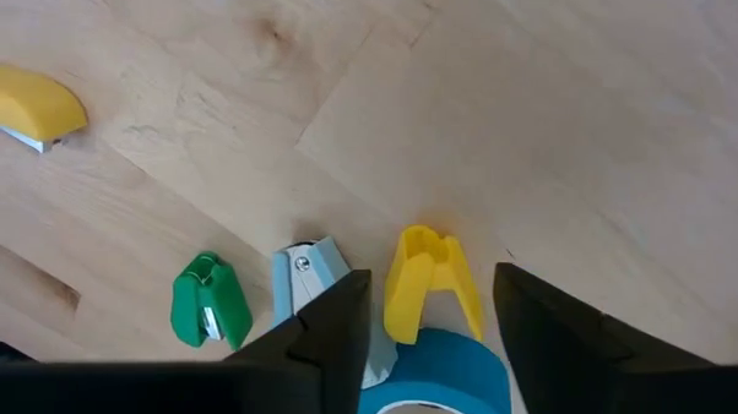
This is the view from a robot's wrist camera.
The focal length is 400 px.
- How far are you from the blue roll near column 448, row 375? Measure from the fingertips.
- 4.9 cm
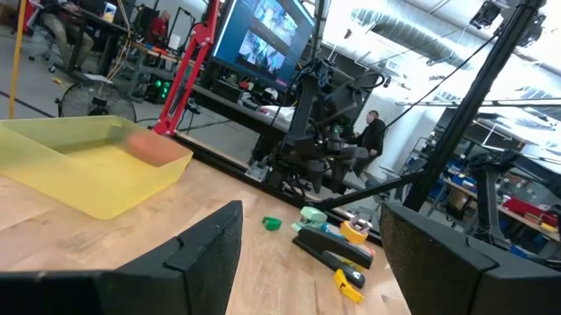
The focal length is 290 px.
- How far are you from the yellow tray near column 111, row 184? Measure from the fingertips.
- 34.6 cm
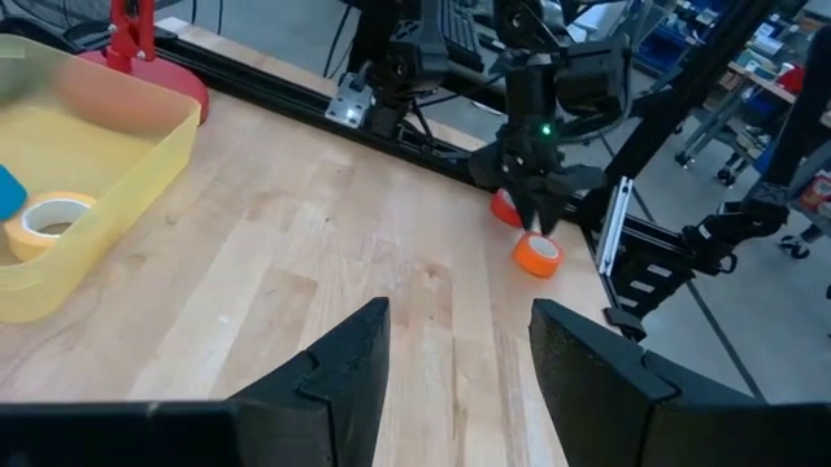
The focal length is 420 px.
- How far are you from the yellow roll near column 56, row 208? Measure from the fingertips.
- 36.5 cm
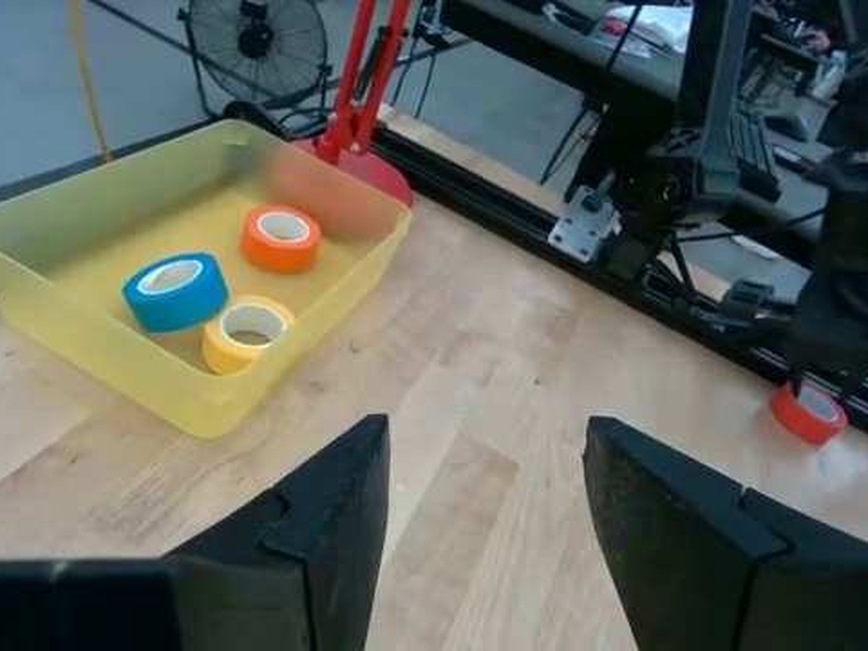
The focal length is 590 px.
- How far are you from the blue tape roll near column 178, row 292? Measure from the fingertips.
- 30.9 cm
